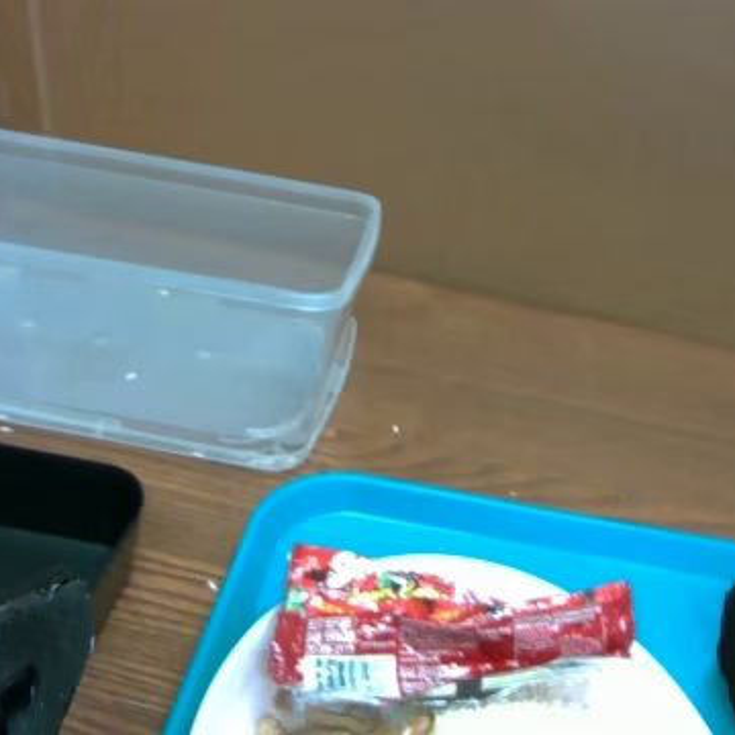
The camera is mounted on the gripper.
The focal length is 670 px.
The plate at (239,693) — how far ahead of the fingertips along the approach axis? 88 mm
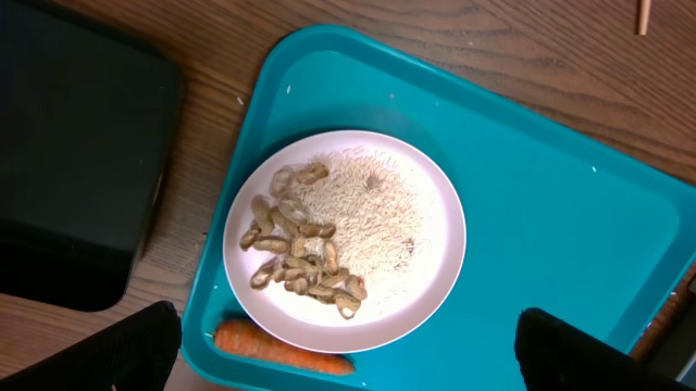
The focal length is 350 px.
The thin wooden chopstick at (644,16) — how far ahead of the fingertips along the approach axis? 230 mm
